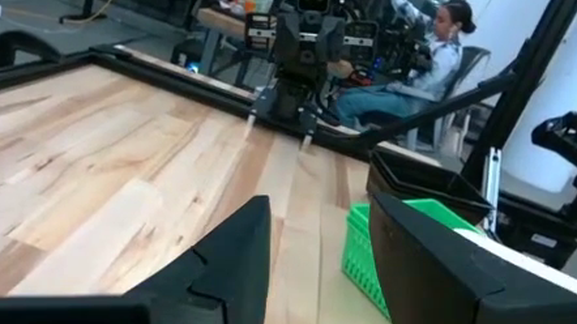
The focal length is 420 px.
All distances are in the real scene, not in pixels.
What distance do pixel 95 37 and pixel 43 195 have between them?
431.7 cm

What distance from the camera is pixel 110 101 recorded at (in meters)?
0.63

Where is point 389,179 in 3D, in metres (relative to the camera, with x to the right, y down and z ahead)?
(0.136, 0.023, 0.577)

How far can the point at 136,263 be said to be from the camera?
351mm

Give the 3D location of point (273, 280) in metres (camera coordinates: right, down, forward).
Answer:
(-0.014, 0.109, 0.396)

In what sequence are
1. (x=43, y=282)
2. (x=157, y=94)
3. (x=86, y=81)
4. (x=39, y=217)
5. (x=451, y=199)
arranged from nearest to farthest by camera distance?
(x=43, y=282) → (x=39, y=217) → (x=451, y=199) → (x=86, y=81) → (x=157, y=94)

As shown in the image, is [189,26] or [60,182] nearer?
[60,182]

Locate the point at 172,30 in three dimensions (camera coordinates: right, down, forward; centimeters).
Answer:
(-145.7, -165.2, 521.0)

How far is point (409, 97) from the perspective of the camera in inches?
93.21

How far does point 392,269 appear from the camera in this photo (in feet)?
0.30

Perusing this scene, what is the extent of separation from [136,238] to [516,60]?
0.69 meters

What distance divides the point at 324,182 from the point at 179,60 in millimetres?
2495

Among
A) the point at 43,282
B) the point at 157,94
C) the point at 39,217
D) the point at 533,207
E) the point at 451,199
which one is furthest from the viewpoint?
the point at 533,207

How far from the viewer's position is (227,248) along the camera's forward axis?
74mm

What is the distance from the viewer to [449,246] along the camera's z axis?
0.08 meters

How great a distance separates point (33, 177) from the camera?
0.40 meters

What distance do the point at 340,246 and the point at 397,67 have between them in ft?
6.67

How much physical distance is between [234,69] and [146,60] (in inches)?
102.00

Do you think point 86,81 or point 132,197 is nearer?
point 132,197

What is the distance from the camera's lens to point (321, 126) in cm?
83.6

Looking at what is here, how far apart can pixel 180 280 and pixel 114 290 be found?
11.39 inches

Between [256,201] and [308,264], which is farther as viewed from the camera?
[308,264]

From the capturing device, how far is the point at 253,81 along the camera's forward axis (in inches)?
136.66
